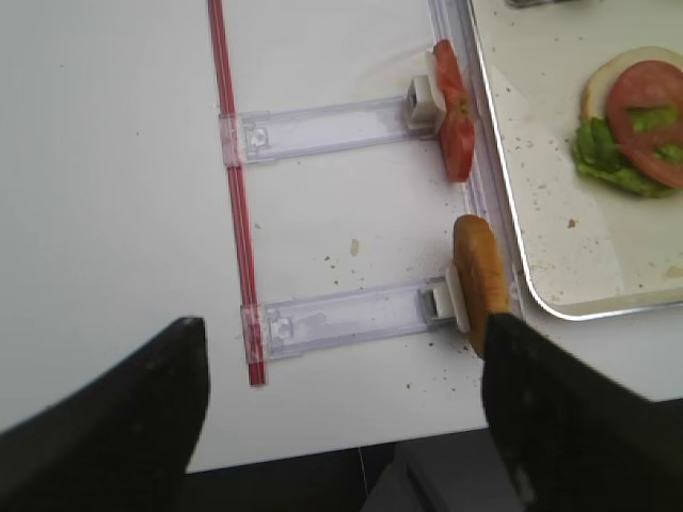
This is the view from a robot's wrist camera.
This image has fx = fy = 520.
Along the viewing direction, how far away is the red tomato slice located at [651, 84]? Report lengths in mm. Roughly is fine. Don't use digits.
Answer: Three hundred fifty-eight millimetres.
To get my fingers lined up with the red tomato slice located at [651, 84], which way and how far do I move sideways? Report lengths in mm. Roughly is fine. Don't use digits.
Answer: Two hundred eleven millimetres to the right.
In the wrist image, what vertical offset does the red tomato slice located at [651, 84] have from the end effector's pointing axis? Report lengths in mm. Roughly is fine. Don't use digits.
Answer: Thirty-two millimetres up.
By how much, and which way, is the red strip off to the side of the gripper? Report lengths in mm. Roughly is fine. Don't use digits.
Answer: Seventy-five millimetres to the left.
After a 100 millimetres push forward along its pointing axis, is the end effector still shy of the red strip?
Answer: Yes.
